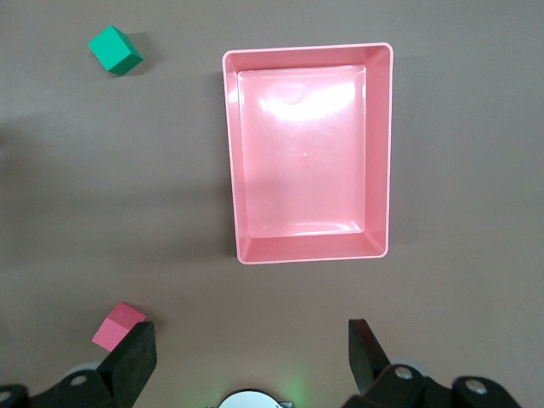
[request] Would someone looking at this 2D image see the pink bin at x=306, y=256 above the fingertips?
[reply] Yes.
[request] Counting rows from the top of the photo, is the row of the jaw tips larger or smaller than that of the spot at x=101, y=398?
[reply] Smaller.
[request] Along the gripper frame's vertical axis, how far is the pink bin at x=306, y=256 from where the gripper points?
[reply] 6.6 cm down.
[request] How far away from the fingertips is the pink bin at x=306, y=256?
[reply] 37.7 cm.
